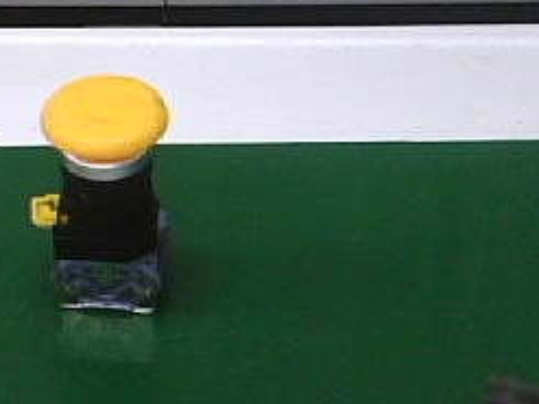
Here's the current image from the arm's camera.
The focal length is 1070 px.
Turning the image 90 degrees counterclockwise, in which half would the yellow button @ (99, 121) land, bottom or top? -> bottom
Suppose a fan blew on the yellow button @ (99, 121) from the side that faces away from the centre of the picture. Which way would it get pushed, right or left? -> right
